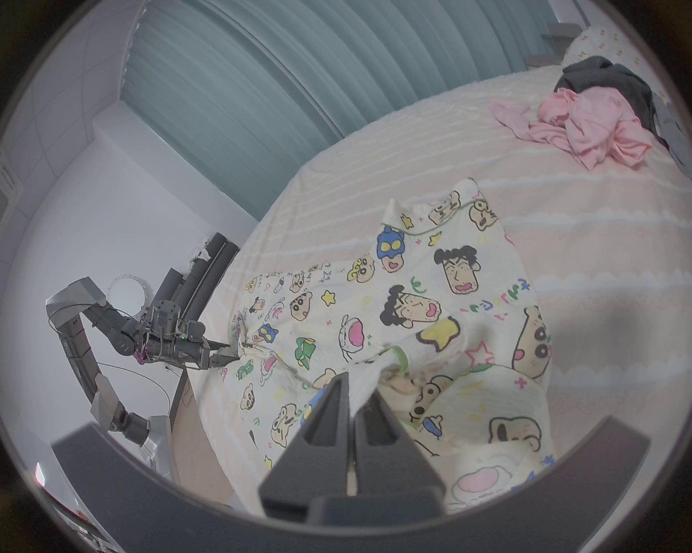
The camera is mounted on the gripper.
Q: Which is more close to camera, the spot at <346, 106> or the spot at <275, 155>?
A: spot at <346, 106>
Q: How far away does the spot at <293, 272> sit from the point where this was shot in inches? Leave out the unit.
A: 14.6
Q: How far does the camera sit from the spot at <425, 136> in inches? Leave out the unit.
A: 15.4
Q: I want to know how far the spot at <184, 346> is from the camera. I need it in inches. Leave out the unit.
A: 12.2
